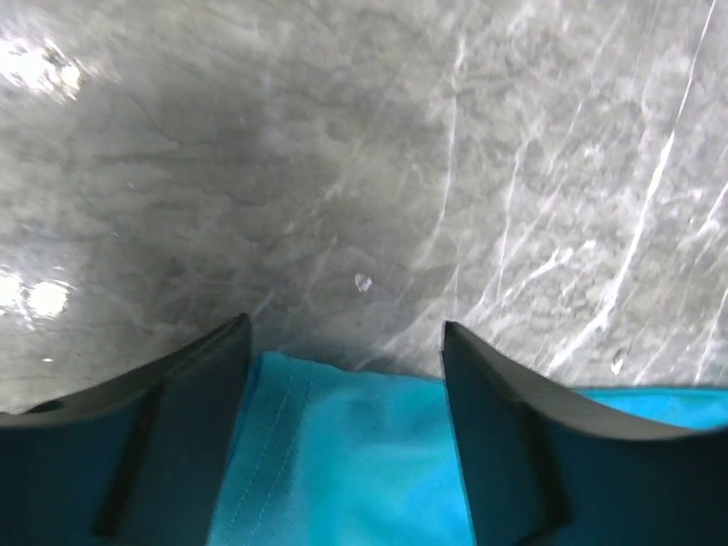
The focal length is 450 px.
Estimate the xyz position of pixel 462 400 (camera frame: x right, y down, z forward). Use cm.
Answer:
(2.6, 3.3, 11.7)

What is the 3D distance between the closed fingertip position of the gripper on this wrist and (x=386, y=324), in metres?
0.032

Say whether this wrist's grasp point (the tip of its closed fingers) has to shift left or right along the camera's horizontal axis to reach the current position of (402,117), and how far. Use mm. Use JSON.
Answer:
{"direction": "right", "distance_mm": 20}

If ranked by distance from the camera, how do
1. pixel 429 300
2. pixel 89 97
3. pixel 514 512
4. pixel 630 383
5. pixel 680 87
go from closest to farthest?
1. pixel 514 512
2. pixel 89 97
3. pixel 429 300
4. pixel 680 87
5. pixel 630 383

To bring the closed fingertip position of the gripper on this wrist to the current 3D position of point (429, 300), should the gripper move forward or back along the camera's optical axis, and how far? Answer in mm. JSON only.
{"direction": "forward", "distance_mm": 33}

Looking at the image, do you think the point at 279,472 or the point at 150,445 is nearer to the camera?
the point at 150,445

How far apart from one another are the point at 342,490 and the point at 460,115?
152 mm

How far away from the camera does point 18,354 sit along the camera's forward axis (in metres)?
0.127

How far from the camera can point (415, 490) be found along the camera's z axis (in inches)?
7.67

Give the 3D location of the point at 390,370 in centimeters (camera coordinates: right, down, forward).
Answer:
(1.2, 3.9, 18.5)

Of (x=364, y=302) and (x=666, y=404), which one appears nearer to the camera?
(x=364, y=302)

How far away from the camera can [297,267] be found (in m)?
0.154

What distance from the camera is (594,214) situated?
0.208m

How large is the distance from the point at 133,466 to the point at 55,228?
0.080m

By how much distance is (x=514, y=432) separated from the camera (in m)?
0.077

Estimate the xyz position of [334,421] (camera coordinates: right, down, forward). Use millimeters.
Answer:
(-10, 55, 167)

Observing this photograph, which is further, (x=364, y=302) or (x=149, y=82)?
(x=364, y=302)

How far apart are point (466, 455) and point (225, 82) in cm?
12.2

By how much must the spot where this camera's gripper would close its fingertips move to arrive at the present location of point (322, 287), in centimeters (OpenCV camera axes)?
(-0.8, -1.4, 1.1)

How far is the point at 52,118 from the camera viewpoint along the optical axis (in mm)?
114

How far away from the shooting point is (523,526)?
7.6cm

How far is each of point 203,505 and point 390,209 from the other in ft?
0.358

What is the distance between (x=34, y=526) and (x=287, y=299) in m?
0.104

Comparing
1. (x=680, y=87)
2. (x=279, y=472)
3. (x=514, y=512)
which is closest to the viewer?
(x=514, y=512)

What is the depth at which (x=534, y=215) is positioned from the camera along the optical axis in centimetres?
19.3

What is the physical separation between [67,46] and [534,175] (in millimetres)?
165

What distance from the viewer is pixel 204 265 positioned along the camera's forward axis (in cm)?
14.1
